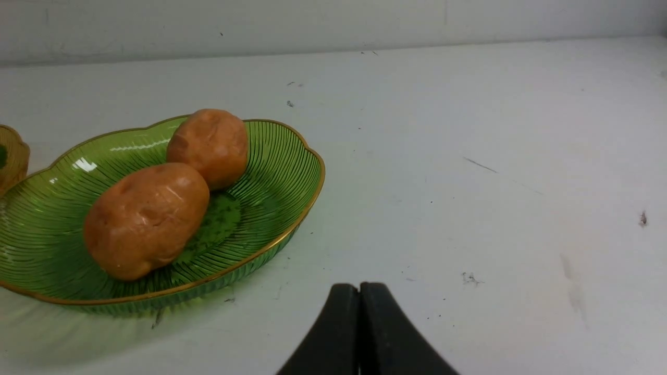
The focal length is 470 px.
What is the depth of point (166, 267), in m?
0.346
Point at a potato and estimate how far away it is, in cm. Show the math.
Location: (144, 216)
Endpoints: (95, 260), (200, 176)
Span in the image = sqrt((200 - 95)^2 + (260 - 176)^2) = 134 px
Physical span ≈ 8.8 cm
Depth = focal length * physical span / span in the image = 470 * 8.8 / 134 = 30.9 cm
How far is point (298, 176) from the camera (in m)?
0.395
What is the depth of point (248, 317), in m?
0.305
